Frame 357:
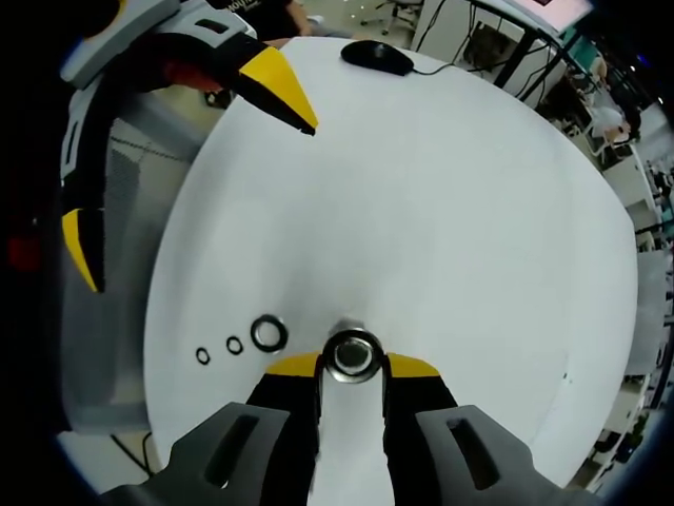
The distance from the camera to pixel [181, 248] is 19.5 cm.
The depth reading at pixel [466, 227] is 20.4 cm.
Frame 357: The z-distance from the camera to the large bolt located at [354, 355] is 12.6 cm.
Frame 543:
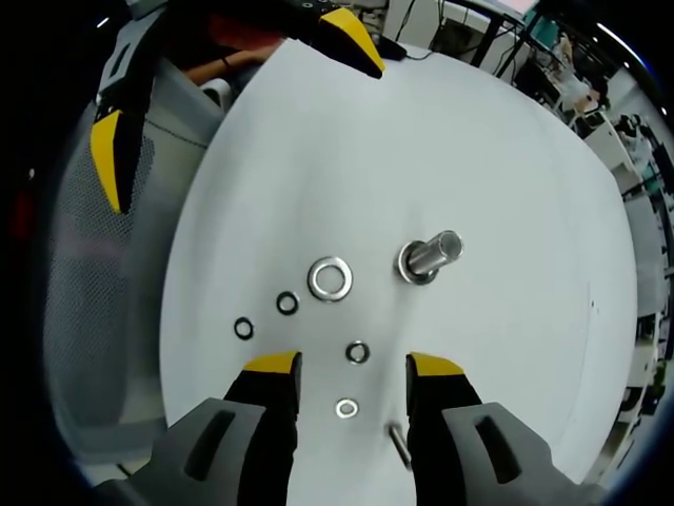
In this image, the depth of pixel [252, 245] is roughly 18.0 cm.
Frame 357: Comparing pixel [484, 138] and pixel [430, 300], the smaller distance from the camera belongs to pixel [430, 300].
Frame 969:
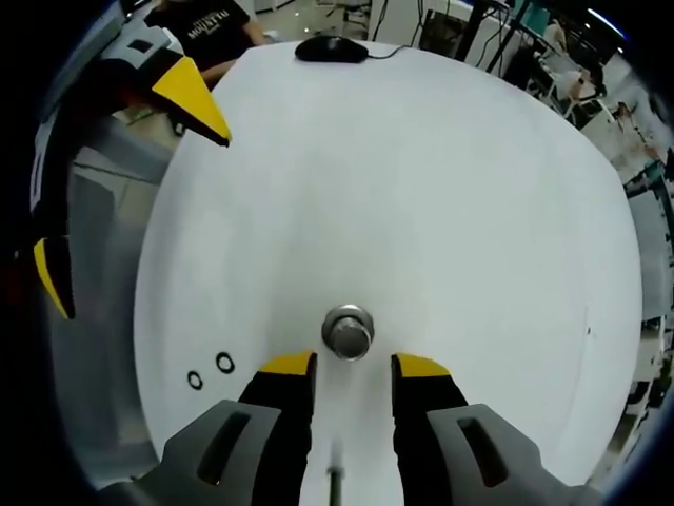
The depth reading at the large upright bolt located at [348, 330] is 10.0 cm.
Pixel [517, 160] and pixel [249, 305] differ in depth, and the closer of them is pixel [249, 305].
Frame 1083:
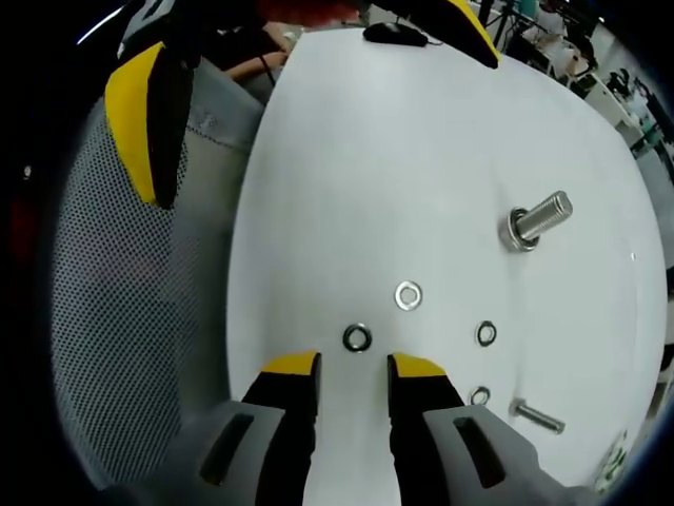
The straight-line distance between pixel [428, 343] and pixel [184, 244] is 20.8 cm.
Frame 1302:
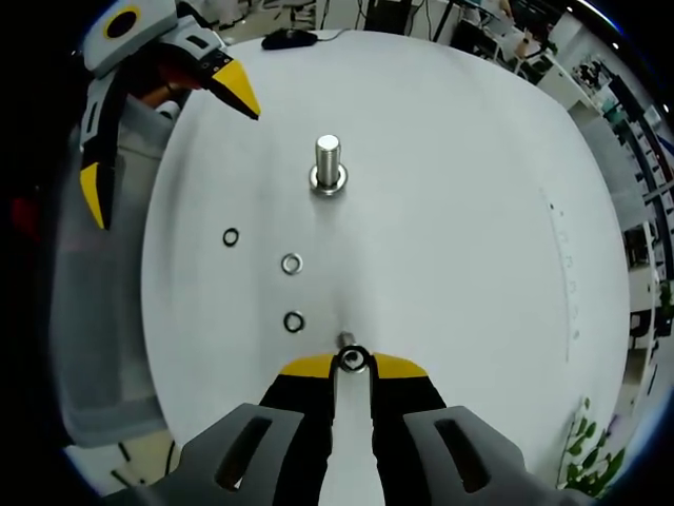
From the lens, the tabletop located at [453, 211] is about 21.7 cm away.
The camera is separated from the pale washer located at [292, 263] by 19.5 cm.
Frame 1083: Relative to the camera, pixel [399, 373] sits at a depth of 8.5 cm.
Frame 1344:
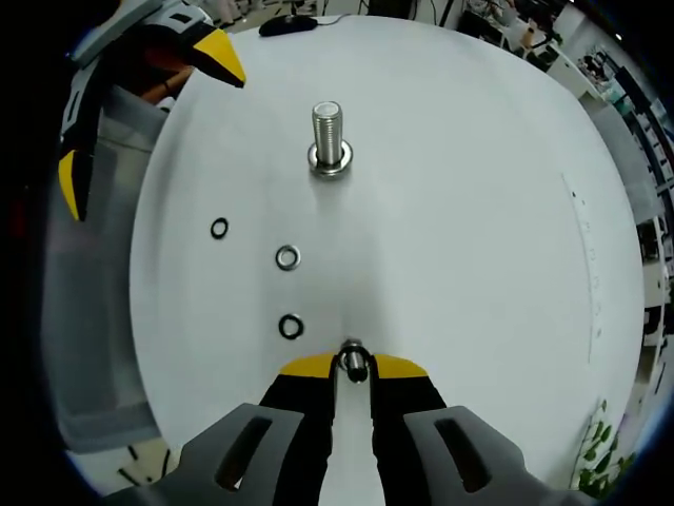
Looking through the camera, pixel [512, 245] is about 16.9 cm away.
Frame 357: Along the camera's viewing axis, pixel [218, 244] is 19.6 cm out.
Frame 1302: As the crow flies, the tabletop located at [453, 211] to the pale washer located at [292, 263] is 17.3 cm.
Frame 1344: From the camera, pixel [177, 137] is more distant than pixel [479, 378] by 4.2 cm.
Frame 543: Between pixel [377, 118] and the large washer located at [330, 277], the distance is 18.6 cm.
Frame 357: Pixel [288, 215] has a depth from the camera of 20.2 cm.
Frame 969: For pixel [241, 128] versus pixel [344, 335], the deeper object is pixel [241, 128].
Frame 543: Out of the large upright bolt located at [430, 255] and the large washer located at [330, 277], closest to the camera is the large upright bolt.
